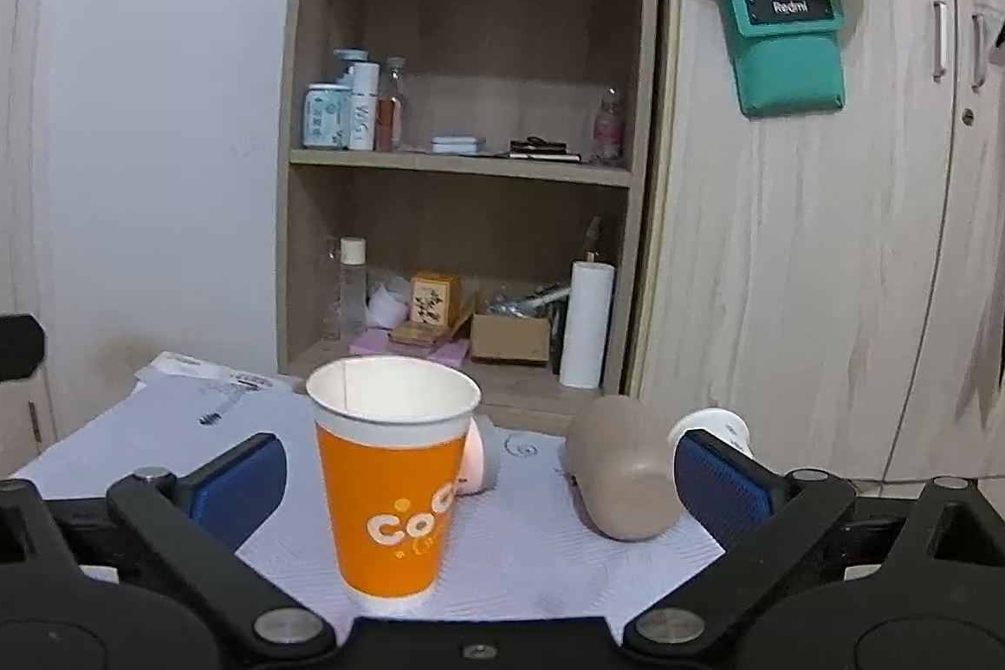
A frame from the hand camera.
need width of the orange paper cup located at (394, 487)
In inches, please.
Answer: I'd say 3.0 in.
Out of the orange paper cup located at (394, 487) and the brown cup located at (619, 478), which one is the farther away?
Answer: The brown cup lies farther out.
